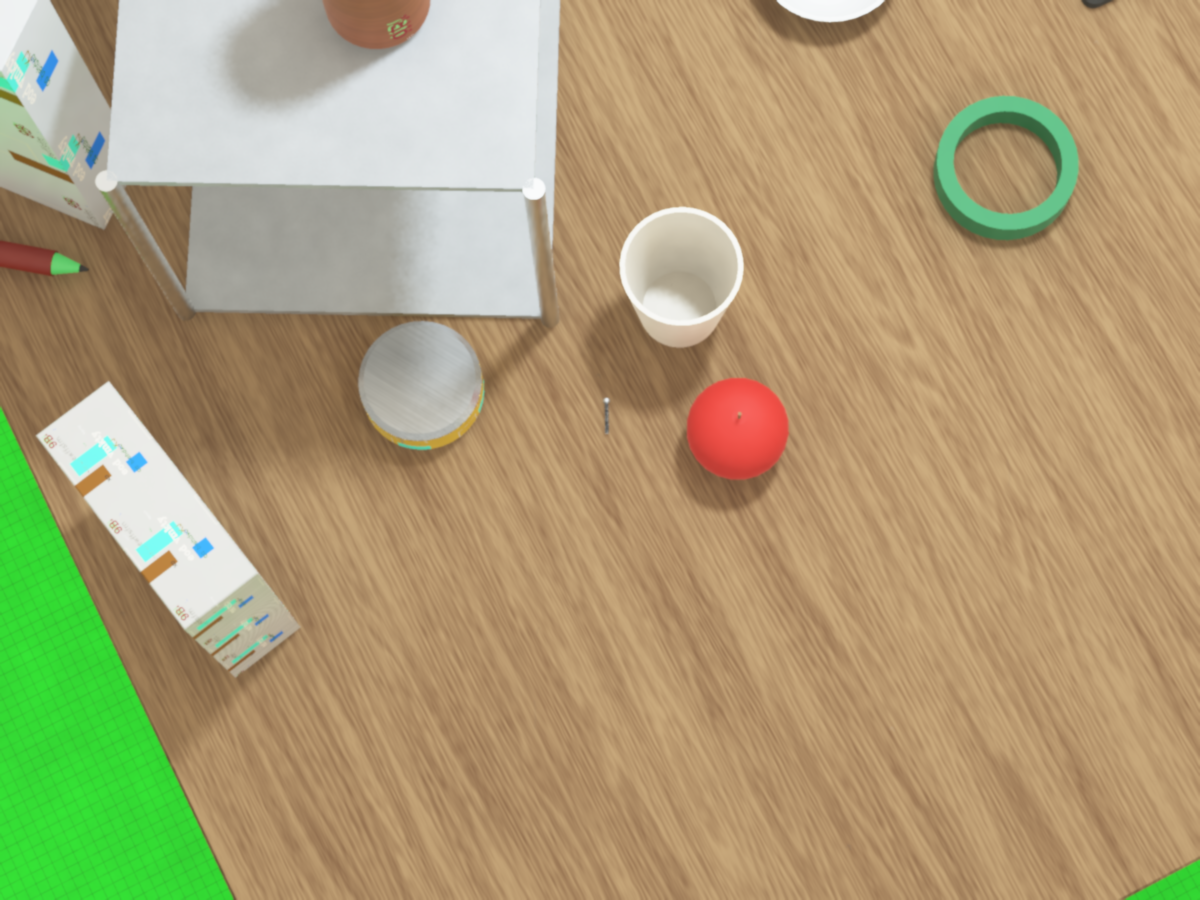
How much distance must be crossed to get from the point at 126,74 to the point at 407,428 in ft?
1.084

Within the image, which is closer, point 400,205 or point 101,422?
point 101,422

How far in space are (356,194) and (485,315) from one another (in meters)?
0.128

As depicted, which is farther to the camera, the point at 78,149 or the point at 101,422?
the point at 78,149

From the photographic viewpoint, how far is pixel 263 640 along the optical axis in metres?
1.737

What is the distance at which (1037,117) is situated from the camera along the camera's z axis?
1830mm

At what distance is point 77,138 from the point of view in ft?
5.645

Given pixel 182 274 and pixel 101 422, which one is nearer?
pixel 101 422

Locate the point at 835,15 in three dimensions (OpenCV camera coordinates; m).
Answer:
(0.168, -0.310, 1.856)

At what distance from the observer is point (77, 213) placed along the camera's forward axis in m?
1.833

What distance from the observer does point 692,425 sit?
1.759m

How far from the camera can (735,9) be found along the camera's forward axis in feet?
6.160

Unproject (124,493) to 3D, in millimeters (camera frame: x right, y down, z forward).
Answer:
(-292, 27, 1594)

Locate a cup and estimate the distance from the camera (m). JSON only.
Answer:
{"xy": [681, 274], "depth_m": 1.829}

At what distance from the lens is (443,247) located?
6.014 ft

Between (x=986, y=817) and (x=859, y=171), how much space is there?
46.3 centimetres

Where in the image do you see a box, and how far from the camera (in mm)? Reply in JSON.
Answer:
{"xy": [167, 530], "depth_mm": 1588}

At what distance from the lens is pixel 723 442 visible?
1743 millimetres

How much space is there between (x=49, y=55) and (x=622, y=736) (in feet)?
1.916
